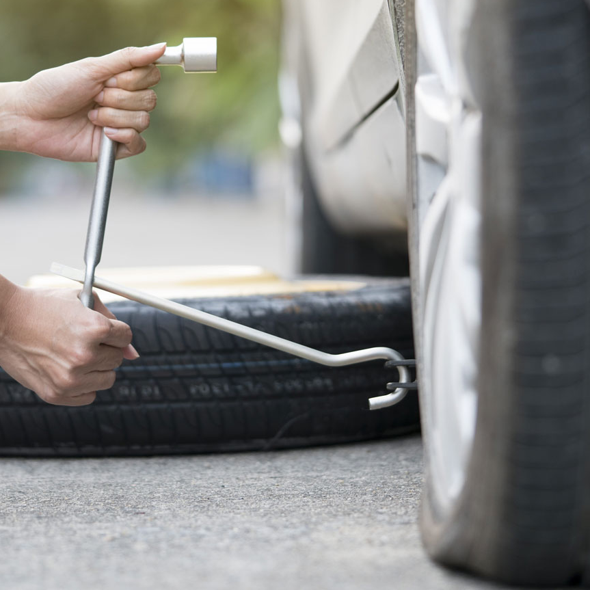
The picture puts the surface at (580, 111) at a depth of 113 centimeters.
The range from the camera to the metal jack handle at pixel (251, 331) is 145 centimeters.
The depth of the black rubber tire at pixel (154, 385) is 172 centimeters.
From where the picture was taken, the surface at (515, 236) is about 114 centimeters away.
The Euclidean distance from the black rubber tire at pixel (154, 385) to the metal jack handle at pixel (251, 331) measures 29 centimeters.
The depth of the surface at (522, 271) is 114 centimeters.
